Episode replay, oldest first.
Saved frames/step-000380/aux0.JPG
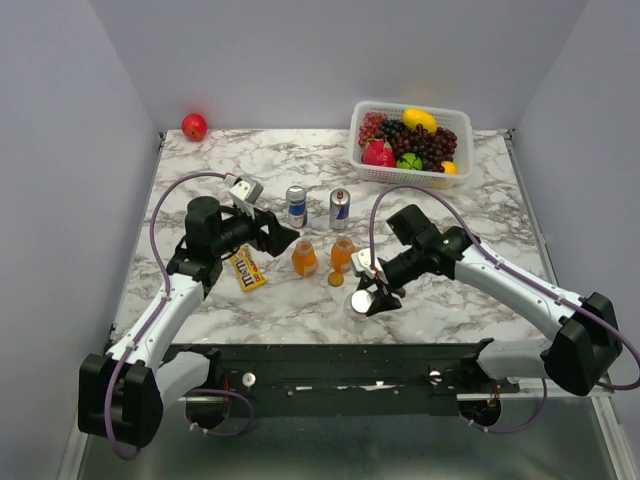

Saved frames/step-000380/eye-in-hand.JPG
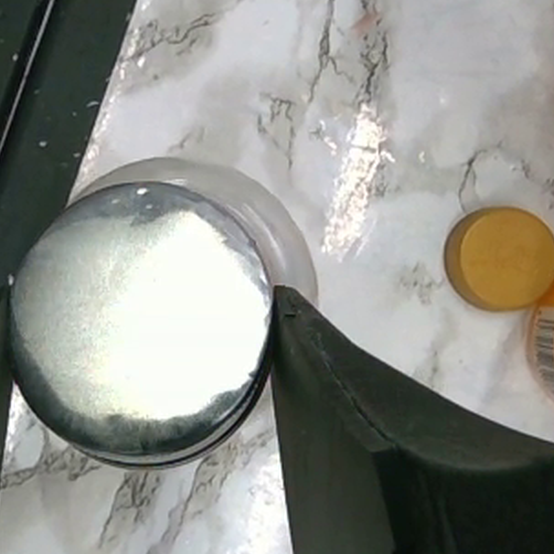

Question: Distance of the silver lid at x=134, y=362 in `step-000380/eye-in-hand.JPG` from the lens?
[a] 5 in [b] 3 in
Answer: a

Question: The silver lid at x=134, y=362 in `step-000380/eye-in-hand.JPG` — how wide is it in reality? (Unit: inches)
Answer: 2 in.

